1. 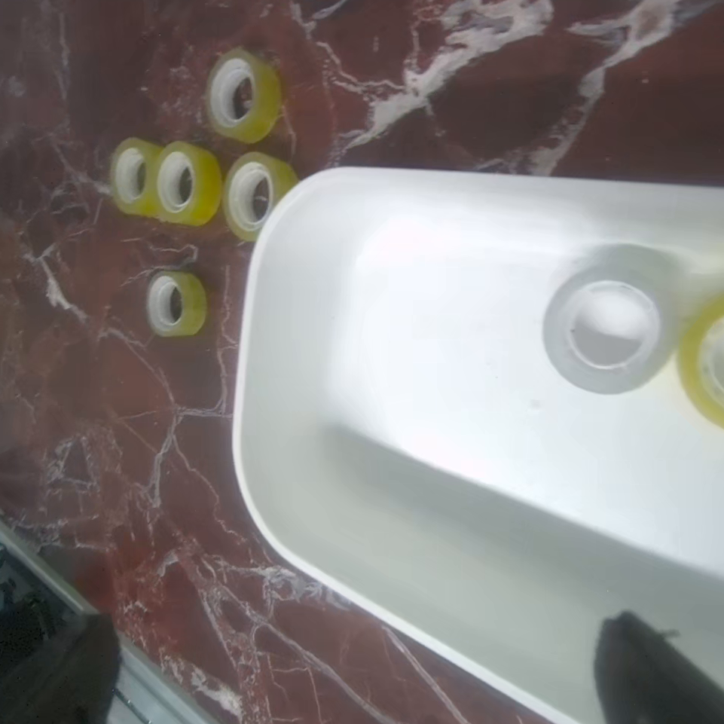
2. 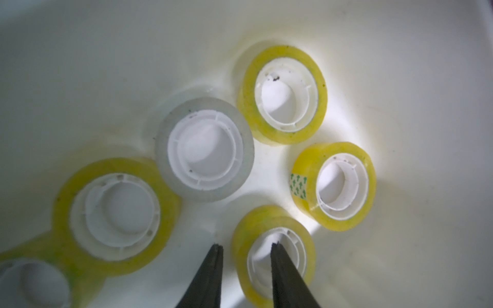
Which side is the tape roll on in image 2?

right

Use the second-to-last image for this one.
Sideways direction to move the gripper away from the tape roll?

right

